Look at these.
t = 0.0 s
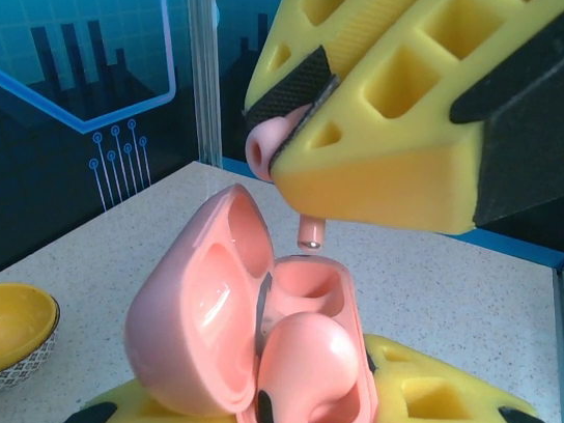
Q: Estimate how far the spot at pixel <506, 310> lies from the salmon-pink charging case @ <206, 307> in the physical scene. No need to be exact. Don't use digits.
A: Five hundred seventy-eight millimetres.
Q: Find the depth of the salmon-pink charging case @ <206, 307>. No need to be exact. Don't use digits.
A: Sixty millimetres.
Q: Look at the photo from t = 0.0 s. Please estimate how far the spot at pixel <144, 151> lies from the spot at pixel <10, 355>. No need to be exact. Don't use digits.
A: Four hundred fifty-seven millimetres.
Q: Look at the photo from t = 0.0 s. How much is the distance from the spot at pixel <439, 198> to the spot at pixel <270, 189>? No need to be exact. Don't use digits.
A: Seven hundred twenty-eight millimetres.
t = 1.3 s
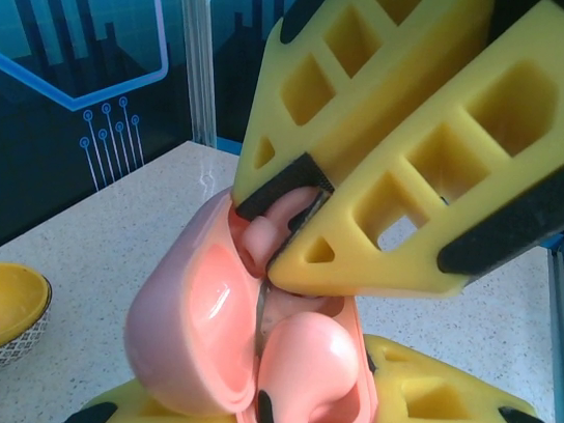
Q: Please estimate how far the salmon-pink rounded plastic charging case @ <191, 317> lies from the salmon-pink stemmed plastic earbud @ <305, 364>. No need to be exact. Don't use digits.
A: Eighteen millimetres.
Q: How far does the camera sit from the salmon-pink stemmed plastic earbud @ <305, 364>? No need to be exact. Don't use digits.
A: Fifty-nine millimetres.
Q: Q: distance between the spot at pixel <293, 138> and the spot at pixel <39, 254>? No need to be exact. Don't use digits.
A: Five hundred ninety-five millimetres.
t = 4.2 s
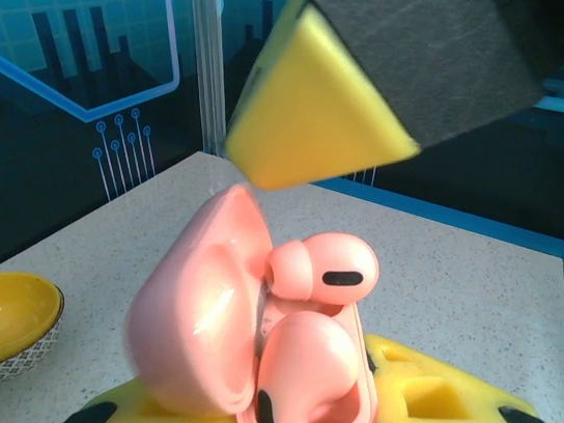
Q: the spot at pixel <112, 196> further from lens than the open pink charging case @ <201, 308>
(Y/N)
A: Y.
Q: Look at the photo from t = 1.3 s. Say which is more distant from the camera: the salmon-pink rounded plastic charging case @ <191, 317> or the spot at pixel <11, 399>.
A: The spot at pixel <11, 399>.
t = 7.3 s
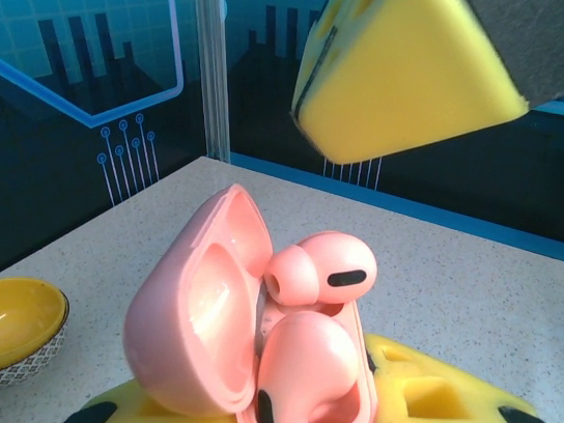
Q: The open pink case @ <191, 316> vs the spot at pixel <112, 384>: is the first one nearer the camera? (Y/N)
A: Y.
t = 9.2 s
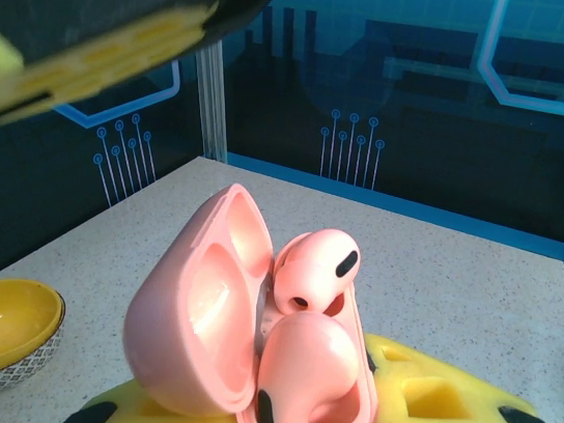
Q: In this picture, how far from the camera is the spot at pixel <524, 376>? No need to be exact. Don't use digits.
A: Four hundred twenty-eight millimetres.
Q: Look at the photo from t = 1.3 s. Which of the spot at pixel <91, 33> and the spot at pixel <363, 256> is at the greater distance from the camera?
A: The spot at pixel <91, 33>.
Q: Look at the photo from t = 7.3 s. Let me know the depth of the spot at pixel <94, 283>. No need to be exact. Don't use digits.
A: Five hundred forty-five millimetres.
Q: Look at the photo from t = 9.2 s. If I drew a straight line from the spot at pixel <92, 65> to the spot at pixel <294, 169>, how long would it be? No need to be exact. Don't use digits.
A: Seven hundred seventy-six millimetres.
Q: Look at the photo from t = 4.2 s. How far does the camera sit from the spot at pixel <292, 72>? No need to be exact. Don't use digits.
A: Seventy-five millimetres.
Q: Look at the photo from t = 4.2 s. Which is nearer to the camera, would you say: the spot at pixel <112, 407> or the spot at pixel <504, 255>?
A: The spot at pixel <112, 407>.
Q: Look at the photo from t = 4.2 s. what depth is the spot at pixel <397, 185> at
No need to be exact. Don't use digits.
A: Seven hundred fifty-six millimetres.
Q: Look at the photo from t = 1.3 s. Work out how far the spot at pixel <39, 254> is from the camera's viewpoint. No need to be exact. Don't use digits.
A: Five hundred sixty-two millimetres.
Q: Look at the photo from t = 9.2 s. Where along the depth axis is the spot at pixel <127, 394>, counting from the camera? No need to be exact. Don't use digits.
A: Sixty-six millimetres.
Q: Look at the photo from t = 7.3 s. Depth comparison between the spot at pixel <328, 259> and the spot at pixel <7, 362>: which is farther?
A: The spot at pixel <7, 362>.
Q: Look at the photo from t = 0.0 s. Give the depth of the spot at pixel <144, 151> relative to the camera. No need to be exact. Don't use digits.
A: Seven hundred sixty-four millimetres.
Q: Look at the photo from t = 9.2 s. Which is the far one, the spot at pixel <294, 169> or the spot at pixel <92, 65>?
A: The spot at pixel <294, 169>.
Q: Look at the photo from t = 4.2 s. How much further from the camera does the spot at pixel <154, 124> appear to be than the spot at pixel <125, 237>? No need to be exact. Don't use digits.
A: One hundred thirty-six millimetres.
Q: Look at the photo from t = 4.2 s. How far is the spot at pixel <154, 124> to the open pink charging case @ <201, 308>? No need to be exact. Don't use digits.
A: Seven hundred fifty-two millimetres.
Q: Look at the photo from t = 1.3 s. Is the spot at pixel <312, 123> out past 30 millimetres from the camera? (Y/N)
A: Y.
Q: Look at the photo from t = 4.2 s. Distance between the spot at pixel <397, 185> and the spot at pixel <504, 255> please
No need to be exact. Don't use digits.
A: Two hundred thirty millimetres.
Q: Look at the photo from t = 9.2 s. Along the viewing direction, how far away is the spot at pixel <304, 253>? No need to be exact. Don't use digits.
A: Seventy-five millimetres.
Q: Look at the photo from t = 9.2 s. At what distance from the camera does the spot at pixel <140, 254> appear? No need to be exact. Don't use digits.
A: Five hundred ninety-seven millimetres.
